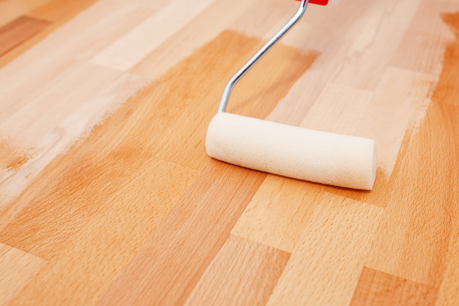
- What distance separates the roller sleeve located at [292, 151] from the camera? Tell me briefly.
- The camera is 40.3 cm from the roller sleeve located at [292, 151].
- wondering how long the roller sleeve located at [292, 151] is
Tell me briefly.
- About 10.7 cm.
